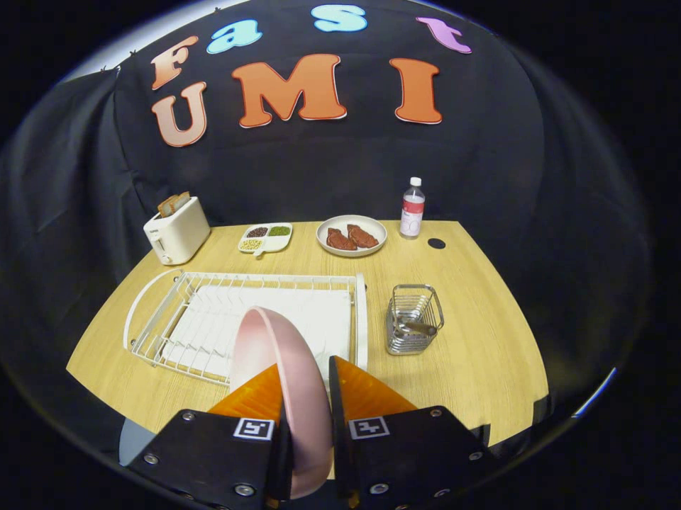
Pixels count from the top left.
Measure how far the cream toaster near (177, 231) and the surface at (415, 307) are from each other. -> Roughly 24.1 inches.
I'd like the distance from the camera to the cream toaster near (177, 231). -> Close to 20.3 inches.
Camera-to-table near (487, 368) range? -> Its depth is about 11.3 inches.
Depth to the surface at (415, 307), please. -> Depth: 14.8 inches.
